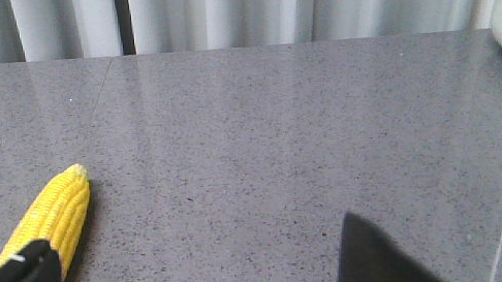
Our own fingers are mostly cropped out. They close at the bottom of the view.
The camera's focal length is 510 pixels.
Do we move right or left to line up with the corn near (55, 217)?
With the gripper as reference, the corn near (55, 217) sits to the left.
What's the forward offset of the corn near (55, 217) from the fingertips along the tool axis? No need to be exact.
Measured along the approach axis, the fingertips are short of the corn near (55, 217) by 26 cm.
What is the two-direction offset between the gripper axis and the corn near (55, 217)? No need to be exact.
The in-plane displacement from the gripper axis to the corn near (55, 217) amounts to 11 cm to the left and 13 cm down.
